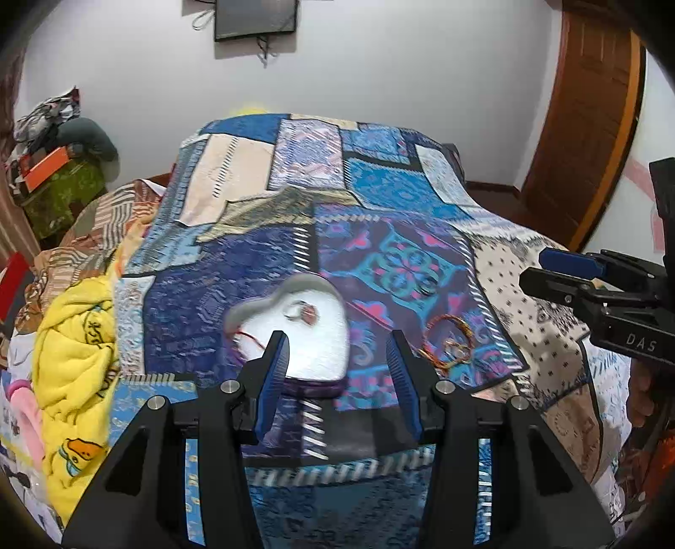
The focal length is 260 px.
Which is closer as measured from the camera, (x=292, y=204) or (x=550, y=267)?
(x=550, y=267)

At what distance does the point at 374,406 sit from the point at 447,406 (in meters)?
0.126

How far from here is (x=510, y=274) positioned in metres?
0.300

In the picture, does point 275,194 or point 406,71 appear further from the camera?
point 406,71

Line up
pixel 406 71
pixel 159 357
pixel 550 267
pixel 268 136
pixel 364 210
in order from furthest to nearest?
pixel 406 71 → pixel 268 136 → pixel 364 210 → pixel 159 357 → pixel 550 267

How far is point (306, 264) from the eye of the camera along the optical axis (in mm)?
267

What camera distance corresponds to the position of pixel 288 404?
17.2 centimetres

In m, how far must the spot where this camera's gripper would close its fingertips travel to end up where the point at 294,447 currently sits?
0.093

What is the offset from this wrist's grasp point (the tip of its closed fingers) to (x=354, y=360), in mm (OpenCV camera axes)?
(13, 39, 76)

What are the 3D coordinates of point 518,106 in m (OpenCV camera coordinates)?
(1.338, -1.232, 1.280)

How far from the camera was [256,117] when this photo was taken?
61.3cm

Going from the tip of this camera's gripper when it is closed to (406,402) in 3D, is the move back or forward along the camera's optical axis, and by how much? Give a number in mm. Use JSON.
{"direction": "back", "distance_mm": 51}

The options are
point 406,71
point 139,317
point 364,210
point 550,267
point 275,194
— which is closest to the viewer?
point 550,267

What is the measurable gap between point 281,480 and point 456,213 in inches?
21.73

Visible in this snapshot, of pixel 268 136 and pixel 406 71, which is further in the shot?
pixel 406 71

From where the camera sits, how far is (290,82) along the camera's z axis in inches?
41.78

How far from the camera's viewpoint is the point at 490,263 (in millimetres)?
303

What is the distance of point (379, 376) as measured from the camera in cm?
19.7

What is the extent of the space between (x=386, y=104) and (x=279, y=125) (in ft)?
3.086

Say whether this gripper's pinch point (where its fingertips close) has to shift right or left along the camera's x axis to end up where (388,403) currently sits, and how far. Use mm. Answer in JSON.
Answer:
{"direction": "right", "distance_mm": 39}

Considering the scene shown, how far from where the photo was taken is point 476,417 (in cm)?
6.0

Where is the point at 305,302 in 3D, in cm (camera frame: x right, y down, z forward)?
(-2.7, 2.5, 21.0)

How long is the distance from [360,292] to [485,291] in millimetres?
163

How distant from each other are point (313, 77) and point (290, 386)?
141.1cm

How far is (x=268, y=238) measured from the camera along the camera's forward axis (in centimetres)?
28.9

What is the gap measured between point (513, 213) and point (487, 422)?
2.127 meters

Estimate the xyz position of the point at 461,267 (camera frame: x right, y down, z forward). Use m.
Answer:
(0.145, -0.005, 0.283)
